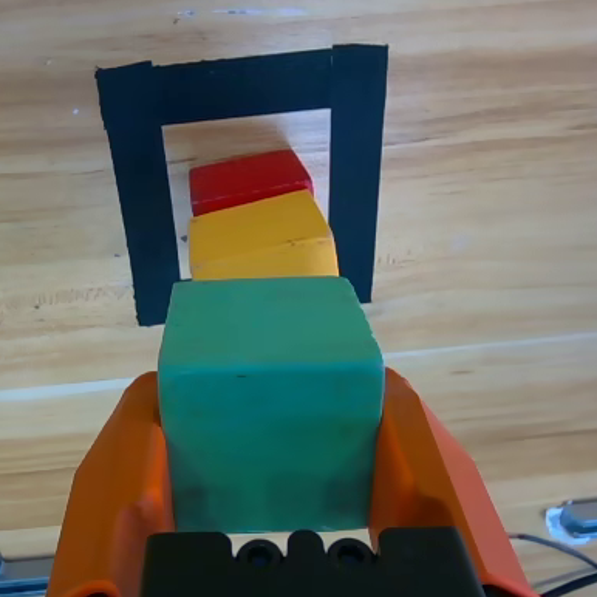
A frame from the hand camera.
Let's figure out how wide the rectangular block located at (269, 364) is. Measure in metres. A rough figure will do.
My estimate is 0.04 metres.
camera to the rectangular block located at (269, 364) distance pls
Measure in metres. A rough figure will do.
Maybe 0.11 metres.
